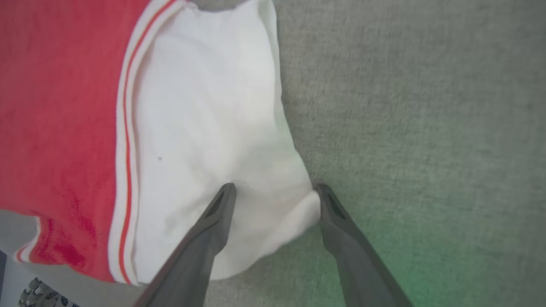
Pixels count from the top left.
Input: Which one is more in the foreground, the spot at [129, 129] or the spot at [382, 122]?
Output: spot at [382, 122]
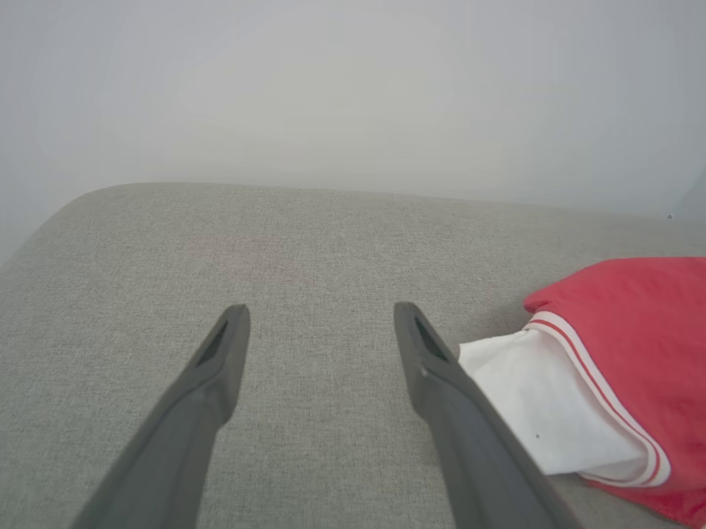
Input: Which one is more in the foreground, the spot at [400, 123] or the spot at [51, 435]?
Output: spot at [51, 435]
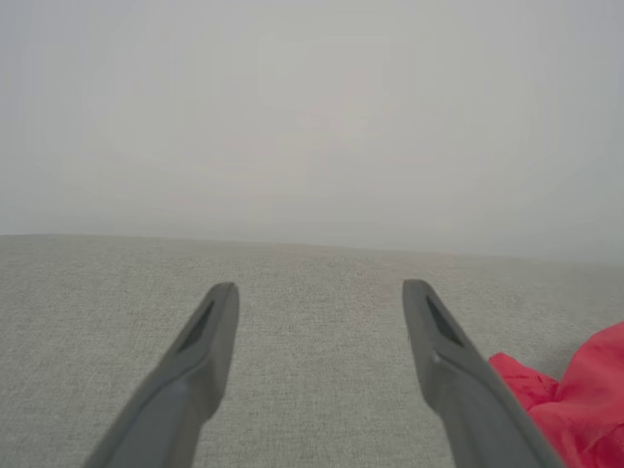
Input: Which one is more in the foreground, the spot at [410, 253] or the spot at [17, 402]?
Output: spot at [17, 402]
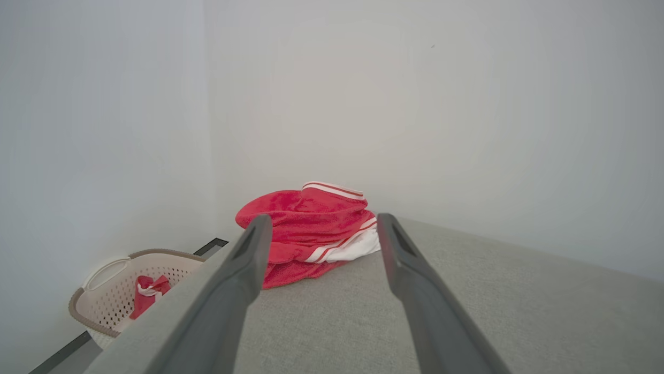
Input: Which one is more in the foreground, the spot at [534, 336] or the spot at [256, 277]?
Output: spot at [256, 277]
